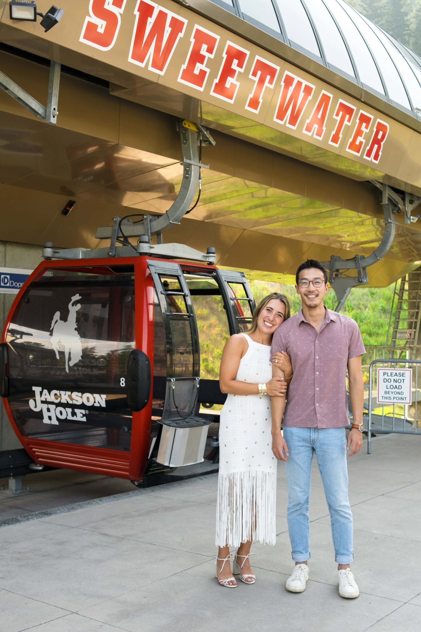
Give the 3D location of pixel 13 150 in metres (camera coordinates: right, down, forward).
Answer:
(-2.07, -1.74, 6.86)

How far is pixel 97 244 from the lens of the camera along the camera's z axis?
383 inches

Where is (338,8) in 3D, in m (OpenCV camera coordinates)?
(1.89, -4.55, 9.69)

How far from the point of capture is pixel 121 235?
24.9 ft

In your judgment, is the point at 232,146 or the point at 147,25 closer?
the point at 147,25

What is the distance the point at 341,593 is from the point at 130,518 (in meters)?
2.26

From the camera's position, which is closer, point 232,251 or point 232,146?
point 232,146

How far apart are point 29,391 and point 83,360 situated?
0.86 metres

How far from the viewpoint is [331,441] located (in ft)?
12.8

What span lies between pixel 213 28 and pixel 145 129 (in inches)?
57.2

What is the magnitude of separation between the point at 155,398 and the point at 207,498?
1135mm

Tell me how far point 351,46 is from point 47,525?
754cm

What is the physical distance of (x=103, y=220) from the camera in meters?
9.48

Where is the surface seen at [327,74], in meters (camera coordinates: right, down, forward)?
(1.41, -2.90, 7.86)

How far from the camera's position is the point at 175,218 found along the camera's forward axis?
709 cm

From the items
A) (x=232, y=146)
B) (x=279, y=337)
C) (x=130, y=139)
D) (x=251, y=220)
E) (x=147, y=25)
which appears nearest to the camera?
(x=279, y=337)

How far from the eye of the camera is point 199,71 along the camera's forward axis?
20.3 feet

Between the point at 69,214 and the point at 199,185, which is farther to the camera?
the point at 69,214

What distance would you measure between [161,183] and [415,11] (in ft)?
161

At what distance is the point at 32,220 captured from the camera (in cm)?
855

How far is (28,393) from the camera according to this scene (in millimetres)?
6816

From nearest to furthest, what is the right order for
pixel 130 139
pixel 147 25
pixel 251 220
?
pixel 147 25
pixel 130 139
pixel 251 220

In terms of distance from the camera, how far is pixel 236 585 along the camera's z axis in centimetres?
403
